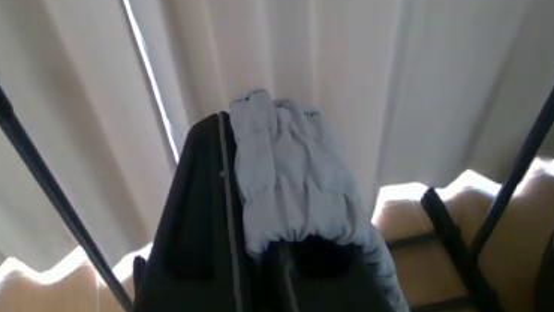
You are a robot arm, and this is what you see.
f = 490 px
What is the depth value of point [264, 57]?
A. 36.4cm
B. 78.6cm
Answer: B
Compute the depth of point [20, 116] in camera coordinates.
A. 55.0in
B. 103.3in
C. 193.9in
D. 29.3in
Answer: D
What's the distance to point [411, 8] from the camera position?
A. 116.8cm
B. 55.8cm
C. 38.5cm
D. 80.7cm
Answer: D
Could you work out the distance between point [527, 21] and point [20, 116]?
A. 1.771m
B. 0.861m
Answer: B
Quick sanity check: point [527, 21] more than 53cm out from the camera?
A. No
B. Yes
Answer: B
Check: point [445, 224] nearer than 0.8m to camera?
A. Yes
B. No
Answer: B
